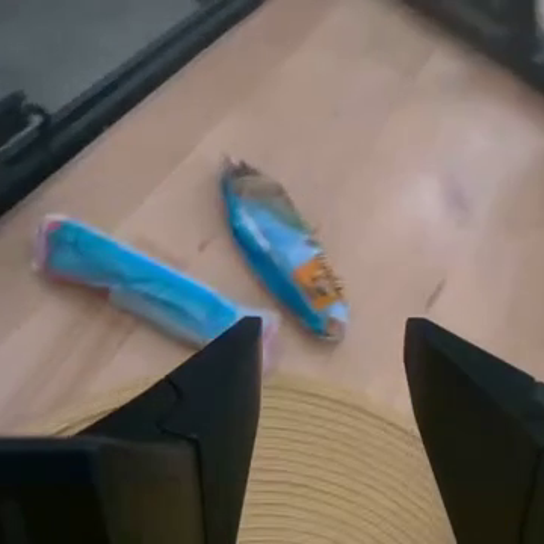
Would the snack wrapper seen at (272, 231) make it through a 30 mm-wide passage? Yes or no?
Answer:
No
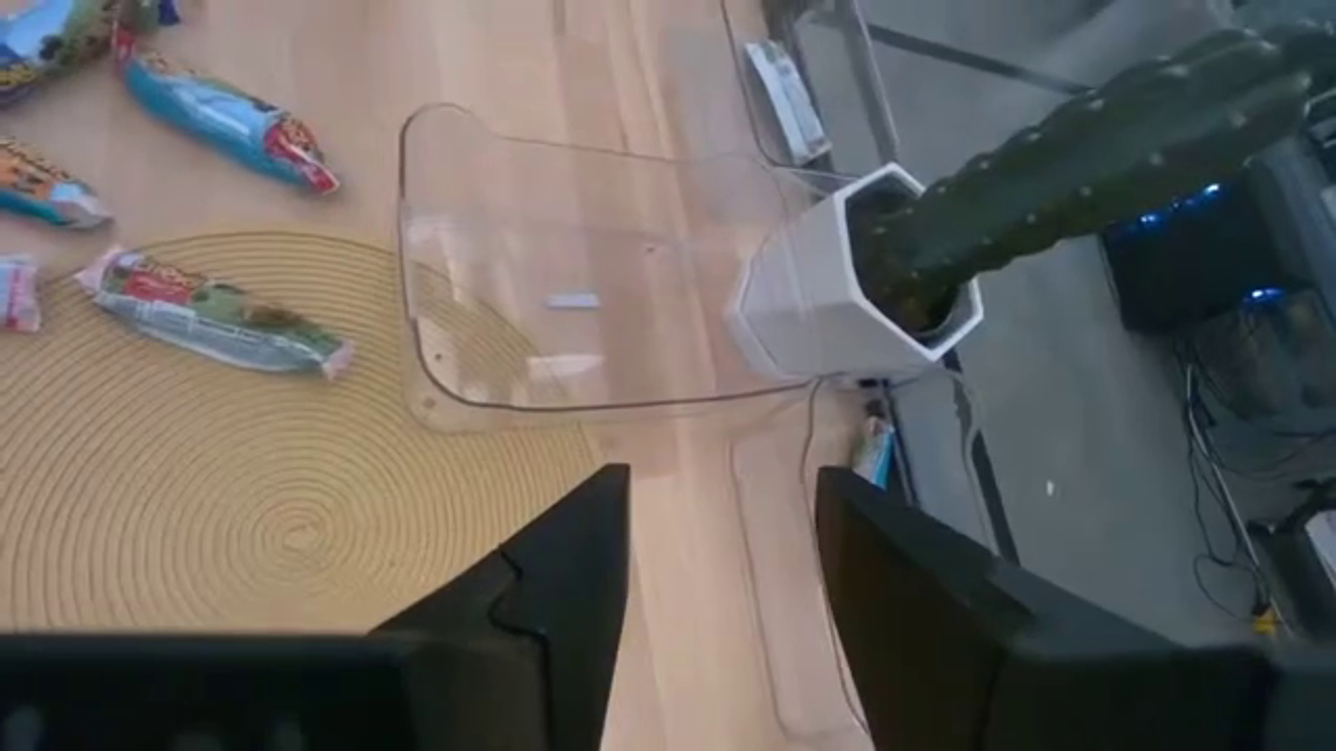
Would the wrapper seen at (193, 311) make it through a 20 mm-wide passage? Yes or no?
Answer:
No
